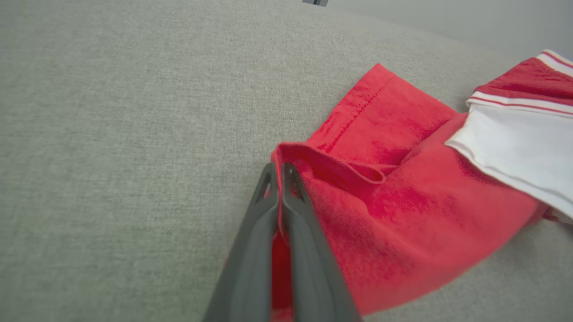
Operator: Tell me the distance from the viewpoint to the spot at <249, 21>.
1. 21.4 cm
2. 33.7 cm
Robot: 1.
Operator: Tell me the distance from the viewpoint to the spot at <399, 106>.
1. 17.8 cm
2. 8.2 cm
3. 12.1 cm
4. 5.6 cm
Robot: 1.
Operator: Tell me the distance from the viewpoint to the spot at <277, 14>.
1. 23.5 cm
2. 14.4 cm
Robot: 1.
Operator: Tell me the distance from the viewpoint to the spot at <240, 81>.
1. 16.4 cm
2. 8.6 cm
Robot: 1.
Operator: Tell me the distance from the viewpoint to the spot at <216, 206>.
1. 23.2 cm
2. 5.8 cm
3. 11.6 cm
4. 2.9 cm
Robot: 3.
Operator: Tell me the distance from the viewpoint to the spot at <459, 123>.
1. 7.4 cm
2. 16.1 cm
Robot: 2.
